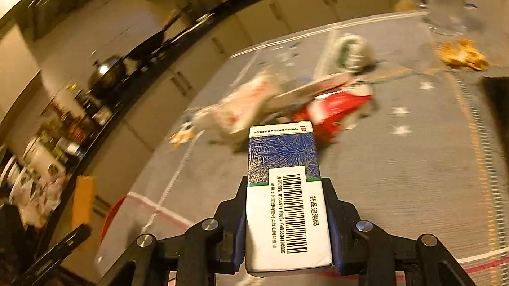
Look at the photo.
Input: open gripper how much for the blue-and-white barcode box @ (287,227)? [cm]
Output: 3.4 centimetres
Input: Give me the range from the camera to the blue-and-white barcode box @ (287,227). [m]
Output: 0.085 metres
